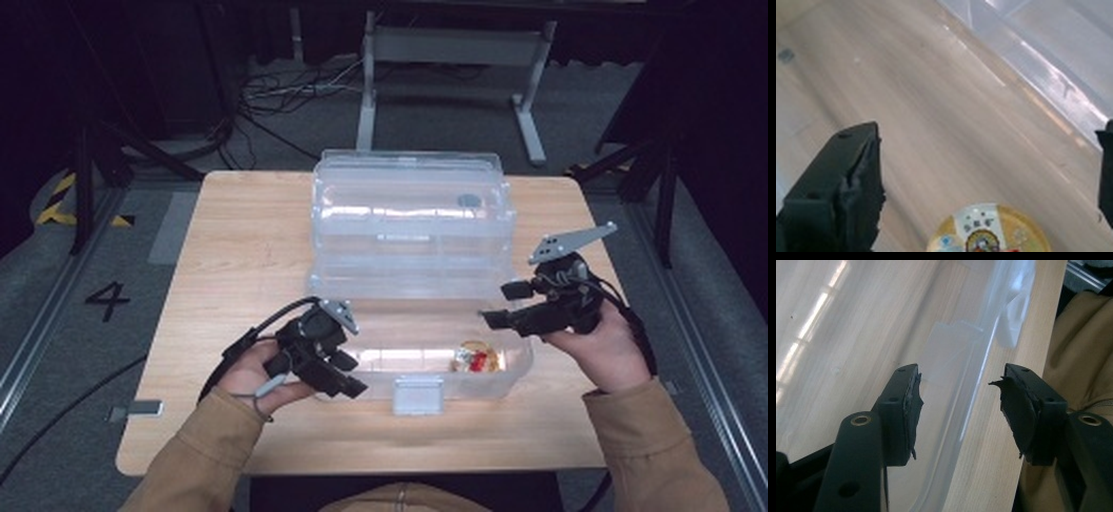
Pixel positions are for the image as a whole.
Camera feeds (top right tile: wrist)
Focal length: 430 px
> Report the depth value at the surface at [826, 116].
30.6 cm
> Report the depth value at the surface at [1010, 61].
29.6 cm
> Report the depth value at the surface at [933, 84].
30.3 cm
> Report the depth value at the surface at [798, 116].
30.9 cm
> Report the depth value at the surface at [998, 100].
29.0 cm
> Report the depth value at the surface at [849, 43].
33.0 cm
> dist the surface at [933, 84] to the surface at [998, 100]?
4.8 cm
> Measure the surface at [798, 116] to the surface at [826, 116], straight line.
2.1 cm
